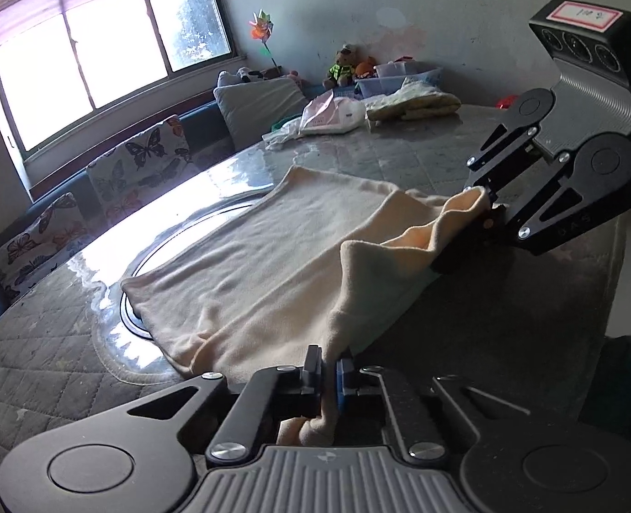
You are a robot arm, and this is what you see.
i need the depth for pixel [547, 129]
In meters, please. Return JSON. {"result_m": 0.168}
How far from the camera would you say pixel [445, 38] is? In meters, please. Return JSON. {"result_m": 1.477}
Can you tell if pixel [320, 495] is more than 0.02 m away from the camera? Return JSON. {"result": true}
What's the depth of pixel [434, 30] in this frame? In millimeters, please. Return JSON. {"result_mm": 1487}
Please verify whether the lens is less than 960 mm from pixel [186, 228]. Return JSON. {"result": true}
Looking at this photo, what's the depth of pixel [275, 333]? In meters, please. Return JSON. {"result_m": 0.209}
